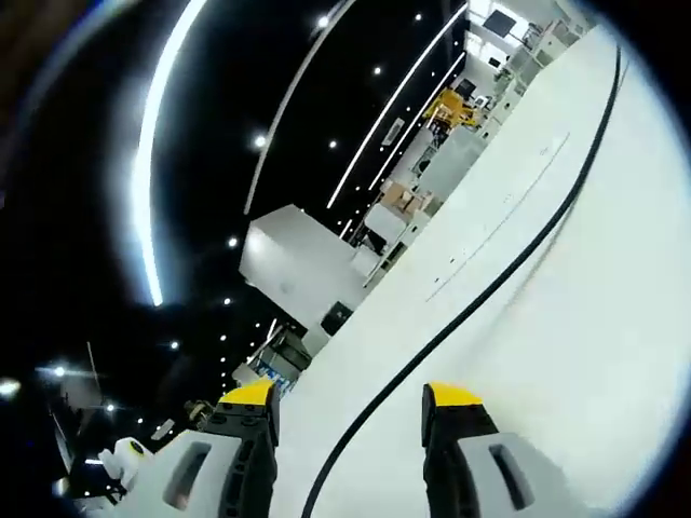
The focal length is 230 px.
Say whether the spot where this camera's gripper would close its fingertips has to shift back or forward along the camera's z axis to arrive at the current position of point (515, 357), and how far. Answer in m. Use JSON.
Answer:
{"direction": "back", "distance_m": 0.029}

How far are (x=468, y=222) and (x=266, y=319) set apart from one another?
473.4cm

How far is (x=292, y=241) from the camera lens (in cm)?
308.5

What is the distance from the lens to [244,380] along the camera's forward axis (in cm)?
453.9

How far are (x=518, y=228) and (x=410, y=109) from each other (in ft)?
19.90

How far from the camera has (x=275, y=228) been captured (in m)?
3.10

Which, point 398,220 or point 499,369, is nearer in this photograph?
point 499,369

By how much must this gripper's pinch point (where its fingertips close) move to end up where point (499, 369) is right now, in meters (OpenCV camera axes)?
(0.077, 0.001, -0.022)

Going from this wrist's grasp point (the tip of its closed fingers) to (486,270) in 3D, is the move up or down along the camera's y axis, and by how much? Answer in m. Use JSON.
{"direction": "up", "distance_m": 0.060}

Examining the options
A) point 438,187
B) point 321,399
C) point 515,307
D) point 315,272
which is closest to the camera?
point 515,307

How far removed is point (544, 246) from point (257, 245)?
3.27 m

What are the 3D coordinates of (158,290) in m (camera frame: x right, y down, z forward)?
(-1.979, 0.169, 1.745)

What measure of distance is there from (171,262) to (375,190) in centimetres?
407.5

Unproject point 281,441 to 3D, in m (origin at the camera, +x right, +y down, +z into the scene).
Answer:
(-0.181, 0.445, 0.467)

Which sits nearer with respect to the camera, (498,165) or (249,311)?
(498,165)

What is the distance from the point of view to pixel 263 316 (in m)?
4.49

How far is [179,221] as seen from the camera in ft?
6.95

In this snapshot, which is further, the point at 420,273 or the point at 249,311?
the point at 249,311

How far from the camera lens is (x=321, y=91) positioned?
253.7 centimetres

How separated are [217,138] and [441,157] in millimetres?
2237

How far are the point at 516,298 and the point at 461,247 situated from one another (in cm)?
20.3

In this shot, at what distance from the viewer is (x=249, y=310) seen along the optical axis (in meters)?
4.30

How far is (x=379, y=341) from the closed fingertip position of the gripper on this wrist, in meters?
0.28

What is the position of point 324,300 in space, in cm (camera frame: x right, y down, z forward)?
(-33.1, 34.6, 300.6)

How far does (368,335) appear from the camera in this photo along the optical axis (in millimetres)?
523

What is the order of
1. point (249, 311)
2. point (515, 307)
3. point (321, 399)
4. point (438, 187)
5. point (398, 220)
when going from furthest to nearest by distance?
1. point (249, 311)
2. point (398, 220)
3. point (438, 187)
4. point (321, 399)
5. point (515, 307)

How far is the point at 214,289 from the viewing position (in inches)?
134.58
